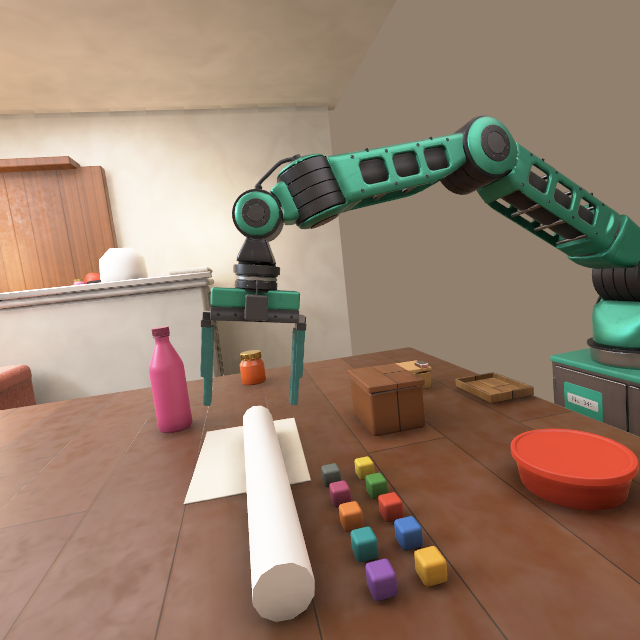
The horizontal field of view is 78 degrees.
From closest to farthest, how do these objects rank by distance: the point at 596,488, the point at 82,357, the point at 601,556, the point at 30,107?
the point at 601,556
the point at 596,488
the point at 82,357
the point at 30,107

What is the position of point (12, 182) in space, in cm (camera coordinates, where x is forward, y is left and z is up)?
(343.9, 269.3, 120.4)

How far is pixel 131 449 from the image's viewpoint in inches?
29.88

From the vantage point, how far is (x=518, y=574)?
1.211 feet

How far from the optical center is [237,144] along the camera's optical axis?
12.736 feet

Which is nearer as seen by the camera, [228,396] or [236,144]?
[228,396]

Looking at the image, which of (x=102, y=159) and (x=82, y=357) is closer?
(x=82, y=357)

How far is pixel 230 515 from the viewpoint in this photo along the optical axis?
1.676ft

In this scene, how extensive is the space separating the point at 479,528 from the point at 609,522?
0.136 metres

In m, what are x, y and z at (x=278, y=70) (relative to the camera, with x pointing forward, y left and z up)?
(3.226, 0.341, 2.050)

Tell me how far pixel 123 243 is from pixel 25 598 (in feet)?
12.613

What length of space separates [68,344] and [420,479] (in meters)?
3.167

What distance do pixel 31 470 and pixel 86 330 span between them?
2.599 metres

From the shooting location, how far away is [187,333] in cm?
313.7

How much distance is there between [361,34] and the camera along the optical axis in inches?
112.24

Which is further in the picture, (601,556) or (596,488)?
(596,488)

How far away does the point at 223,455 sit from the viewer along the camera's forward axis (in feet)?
2.238

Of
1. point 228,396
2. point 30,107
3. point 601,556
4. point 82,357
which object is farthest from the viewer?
point 30,107

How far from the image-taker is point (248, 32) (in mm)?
2685

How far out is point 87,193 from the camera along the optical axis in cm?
356.7

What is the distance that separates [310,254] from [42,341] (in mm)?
2464

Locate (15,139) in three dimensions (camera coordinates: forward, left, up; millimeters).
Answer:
(3496, 2711, 1607)

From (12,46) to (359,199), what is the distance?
328.2 centimetres
